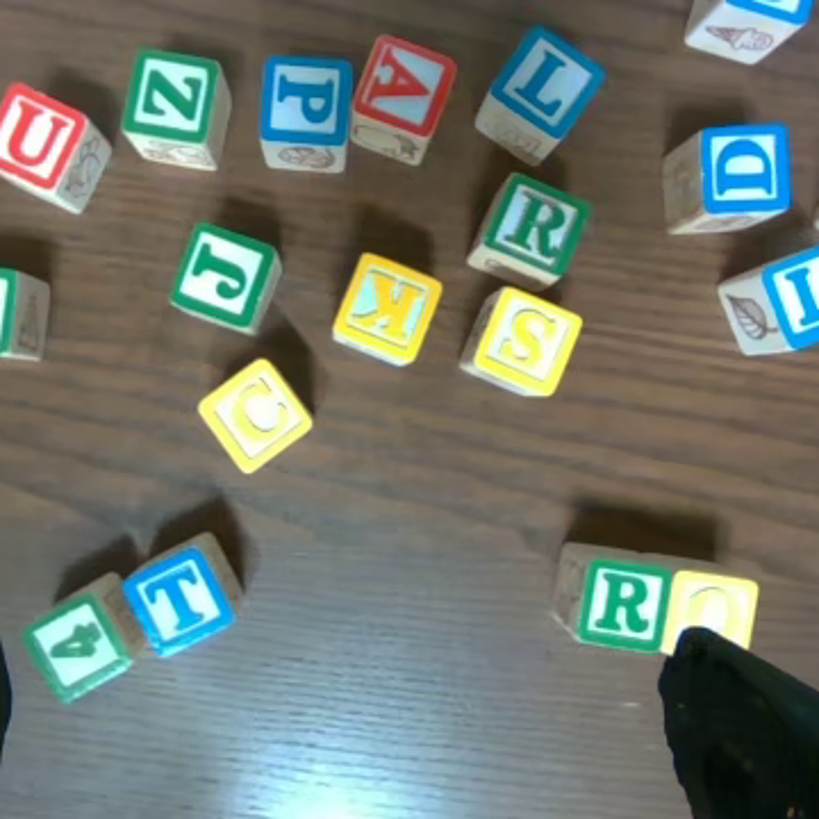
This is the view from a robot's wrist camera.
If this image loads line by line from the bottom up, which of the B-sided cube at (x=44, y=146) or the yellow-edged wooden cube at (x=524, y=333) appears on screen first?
the yellow-edged wooden cube

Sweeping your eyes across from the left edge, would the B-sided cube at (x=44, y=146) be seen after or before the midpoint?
before

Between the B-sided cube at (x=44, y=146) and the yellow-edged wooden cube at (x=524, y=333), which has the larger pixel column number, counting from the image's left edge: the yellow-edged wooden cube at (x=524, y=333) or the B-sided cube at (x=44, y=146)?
the yellow-edged wooden cube

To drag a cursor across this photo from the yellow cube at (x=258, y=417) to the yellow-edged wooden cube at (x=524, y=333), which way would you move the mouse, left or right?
right

